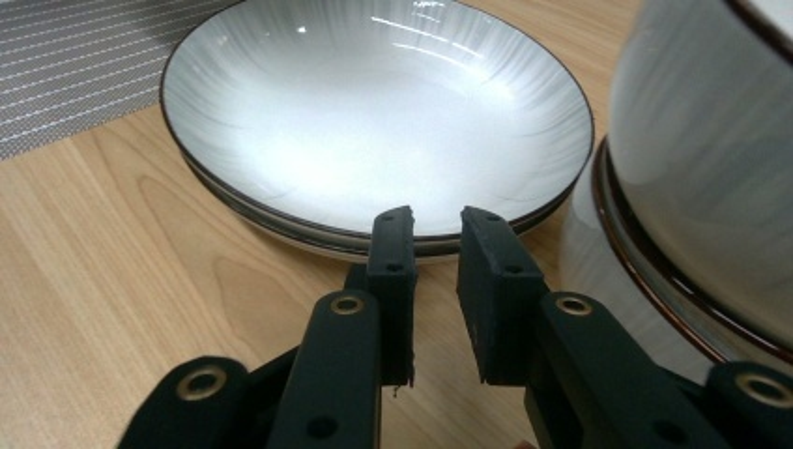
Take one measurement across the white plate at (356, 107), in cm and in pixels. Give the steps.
Physical span: about 16.4 cm
Edge pixels: (169, 123), (591, 123)
Span in pixels = 591 - 169 = 422 px
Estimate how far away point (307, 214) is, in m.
0.150
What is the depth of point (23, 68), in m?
0.215
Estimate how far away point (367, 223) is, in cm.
15.6
